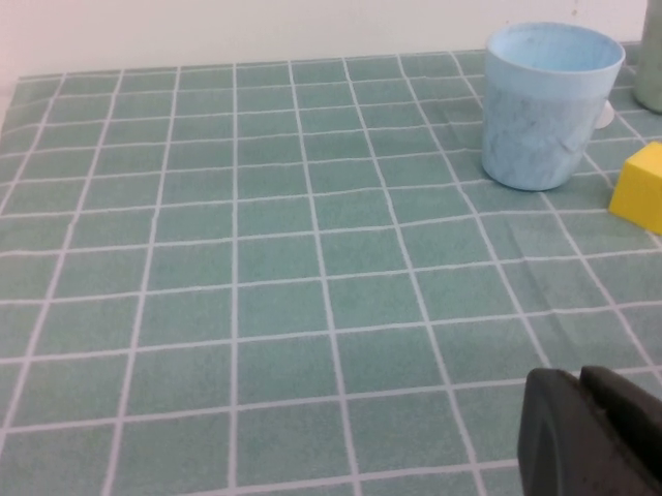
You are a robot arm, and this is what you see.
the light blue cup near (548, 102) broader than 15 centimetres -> No.
